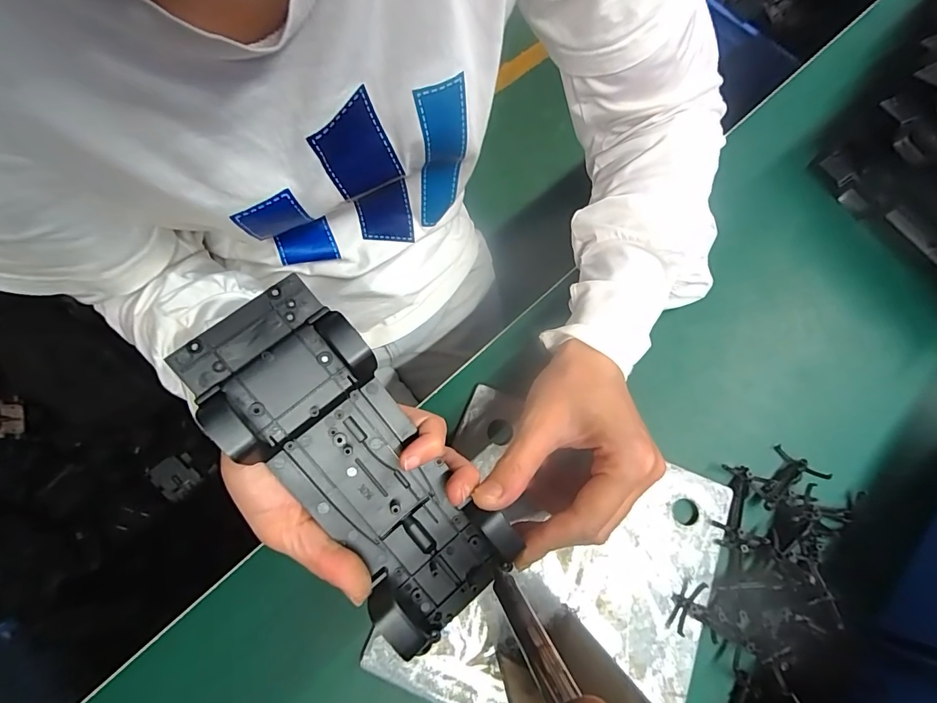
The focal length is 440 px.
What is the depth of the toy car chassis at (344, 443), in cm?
22.0
